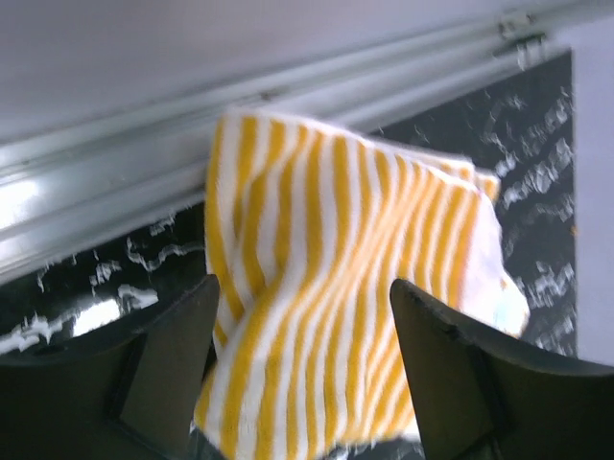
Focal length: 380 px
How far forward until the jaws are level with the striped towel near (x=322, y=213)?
5.6 centimeters in the pointing direction.

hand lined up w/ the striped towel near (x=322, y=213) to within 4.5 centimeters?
Yes

